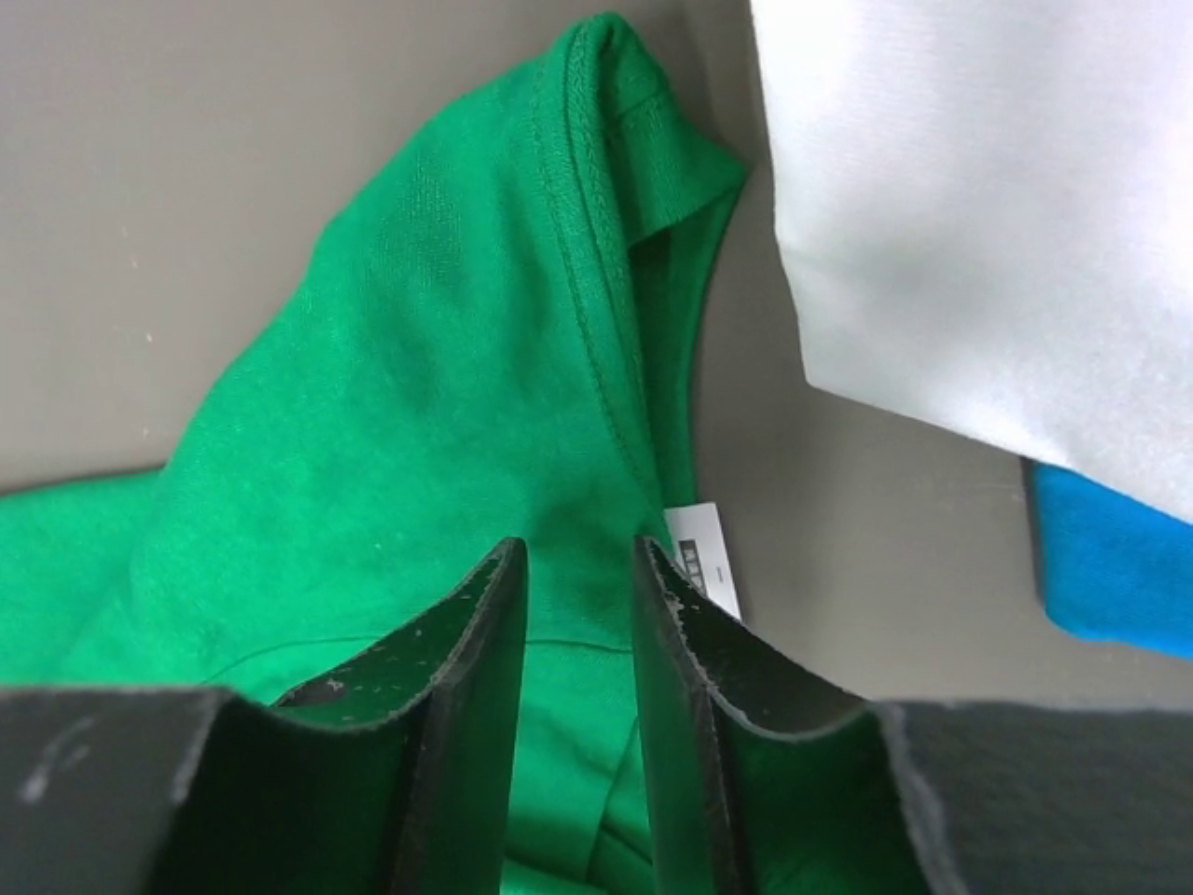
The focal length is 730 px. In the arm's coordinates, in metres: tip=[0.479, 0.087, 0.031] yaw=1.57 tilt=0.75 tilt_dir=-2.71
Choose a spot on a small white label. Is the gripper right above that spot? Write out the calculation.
Small white label: at (698, 539)
Going straight down, the gripper lands at: (586, 545)
Error right in the picture ≈ 0.022 m
Error up in the picture ≈ 0.002 m
Picture right, in the arm's axes = (cos(yaw), sin(yaw)) = (cos(1.57), sin(1.57)) = (0.001, 1.000)
Picture up, in the arm's axes = (-sin(yaw), cos(yaw)) = (-1.000, 0.001)
Move = error right × picture right + error up × picture up = 0.022 × (0.001, 1.000) + 0.002 × (-1.000, 0.001) = (-0.002, 0.022) m
New position = tip + move = (0.479, 0.087) + (-0.002, 0.022) = (0.477, 0.109) m
Length of the move = √((-0.002)² + 0.022²) = 0.022 m
Lined up (within 0.02 m)? 0.022 ≥ 0.02, so no
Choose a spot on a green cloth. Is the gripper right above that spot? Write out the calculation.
Green cloth: at (466, 383)
Going straight down, the gripper lands at: (586, 545)
Error right in the picture ≈ -0.021 m
Error up in the picture ≈ 0.035 m
Picture right, in the arm's axes = (cos(yaw), sin(yaw)) = (cos(1.57), sin(1.57)) = (0.001, 1.000)
Picture up, in the arm's axes = (-sin(yaw), cos(yaw)) = (-1.000, 0.001)
Move = error right × picture right + error up × picture up = -0.021 × (0.001, 1.000) + 0.035 × (-1.000, 0.001) = (-0.035, -0.021) m
New position = tip + move = (0.479, 0.087) + (-0.035, -0.021) = (0.444, 0.066) m
Length of the move = √((-0.035)² + (-0.021)²) = 0.041 m
Lined up (within 0.02 m)? 0.041 ≥ 0.02, so no
